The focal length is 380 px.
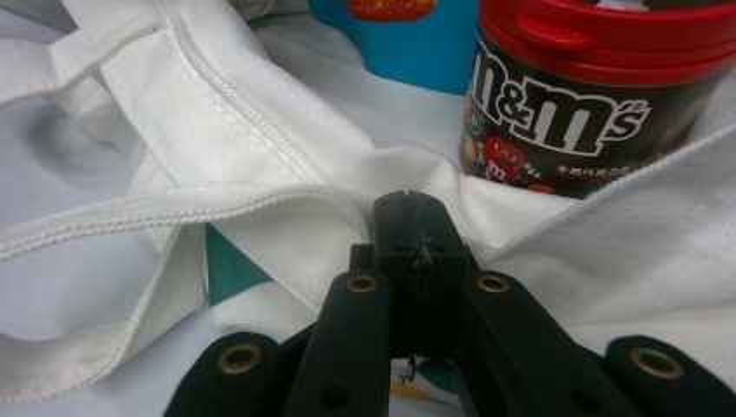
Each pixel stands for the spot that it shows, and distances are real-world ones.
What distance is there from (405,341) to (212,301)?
0.075m

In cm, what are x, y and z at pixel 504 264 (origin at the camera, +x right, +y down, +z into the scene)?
(3.3, 1.4, 9.0)

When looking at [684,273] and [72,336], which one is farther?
[72,336]

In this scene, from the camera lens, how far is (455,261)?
75mm

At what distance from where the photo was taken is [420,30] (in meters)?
0.159

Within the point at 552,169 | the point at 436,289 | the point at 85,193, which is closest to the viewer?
the point at 436,289

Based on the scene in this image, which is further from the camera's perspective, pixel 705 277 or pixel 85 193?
pixel 85 193

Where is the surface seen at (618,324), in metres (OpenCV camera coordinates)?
(0.058, 0.027, 0.087)

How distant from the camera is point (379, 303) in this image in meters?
0.067

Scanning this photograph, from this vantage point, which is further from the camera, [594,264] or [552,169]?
[552,169]

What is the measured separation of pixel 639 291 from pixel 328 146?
7.7 centimetres

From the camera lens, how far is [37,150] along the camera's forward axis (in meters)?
0.185

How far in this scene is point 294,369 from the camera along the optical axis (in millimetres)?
64

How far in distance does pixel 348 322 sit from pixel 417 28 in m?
0.138

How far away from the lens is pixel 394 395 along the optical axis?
89mm

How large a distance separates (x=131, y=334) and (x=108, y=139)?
0.113 m

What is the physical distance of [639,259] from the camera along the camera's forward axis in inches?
3.24

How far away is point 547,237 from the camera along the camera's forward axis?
0.275 feet

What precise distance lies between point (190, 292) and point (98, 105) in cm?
11.6

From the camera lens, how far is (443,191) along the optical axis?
99mm

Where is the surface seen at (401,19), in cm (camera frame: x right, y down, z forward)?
(1.5, -8.0, 16.0)

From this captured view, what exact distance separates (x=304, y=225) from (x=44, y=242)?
61 mm

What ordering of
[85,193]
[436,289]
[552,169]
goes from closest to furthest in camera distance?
[436,289], [552,169], [85,193]
